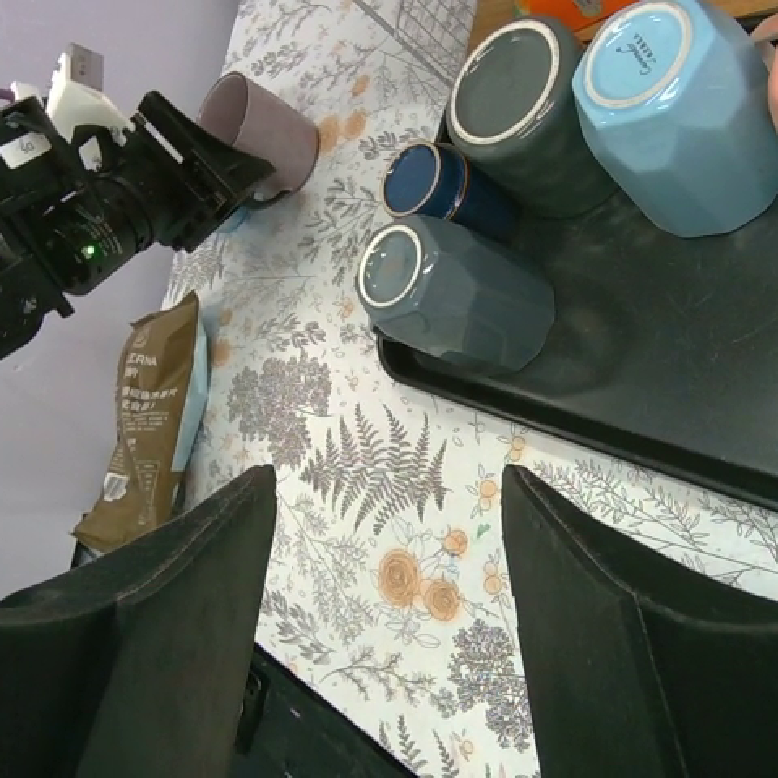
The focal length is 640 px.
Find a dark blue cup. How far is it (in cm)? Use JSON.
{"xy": [430, 179], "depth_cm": 38.6}
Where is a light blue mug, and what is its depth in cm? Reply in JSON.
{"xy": [671, 76], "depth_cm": 25.9}
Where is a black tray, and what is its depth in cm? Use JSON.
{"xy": [736, 363], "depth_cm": 32.7}
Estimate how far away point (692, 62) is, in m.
0.256
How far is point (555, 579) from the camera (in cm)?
10.0
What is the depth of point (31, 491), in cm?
75.8
